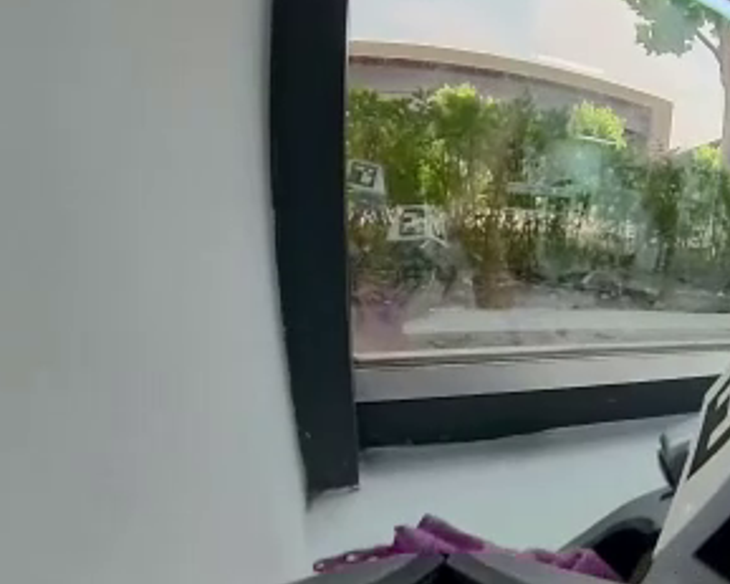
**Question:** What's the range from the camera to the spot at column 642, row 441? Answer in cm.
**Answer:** It's 30.4 centimetres away.

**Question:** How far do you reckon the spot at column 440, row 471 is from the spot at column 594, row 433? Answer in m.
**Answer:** Estimated: 0.174 metres.

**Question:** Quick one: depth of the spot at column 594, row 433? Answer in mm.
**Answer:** Estimated at 323 millimetres.

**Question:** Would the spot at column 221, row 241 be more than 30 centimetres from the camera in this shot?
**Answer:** No.

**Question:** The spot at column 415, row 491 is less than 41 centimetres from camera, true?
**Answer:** Yes.

